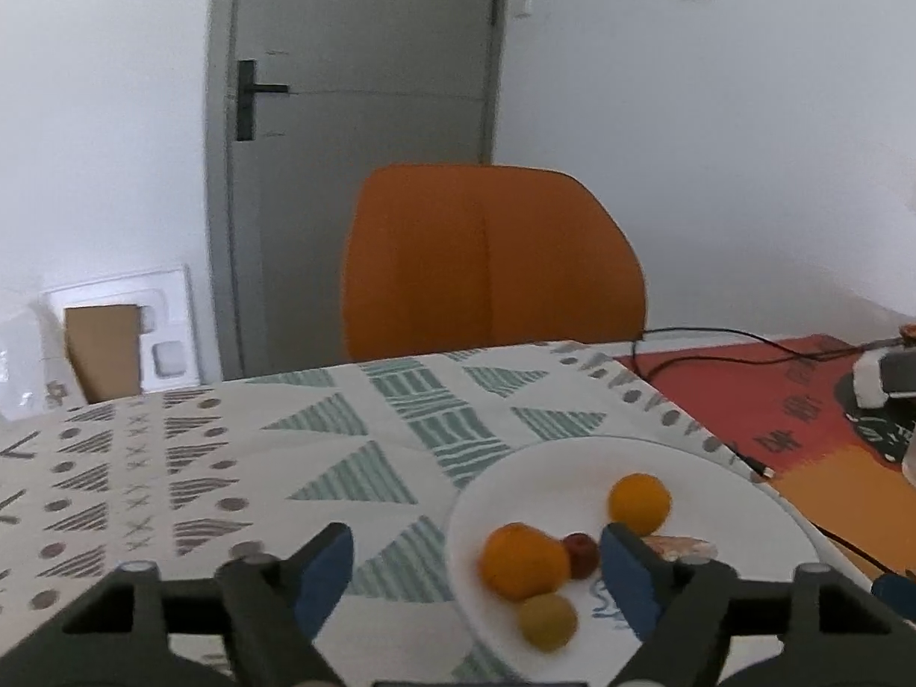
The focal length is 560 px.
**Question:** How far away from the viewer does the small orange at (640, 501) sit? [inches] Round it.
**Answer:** 12

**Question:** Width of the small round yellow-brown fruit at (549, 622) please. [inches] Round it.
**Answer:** 1

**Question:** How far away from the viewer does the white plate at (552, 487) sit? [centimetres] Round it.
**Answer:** 33

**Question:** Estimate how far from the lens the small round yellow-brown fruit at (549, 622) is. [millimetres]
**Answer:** 239

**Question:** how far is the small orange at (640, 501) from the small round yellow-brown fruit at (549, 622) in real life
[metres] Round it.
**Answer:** 0.10

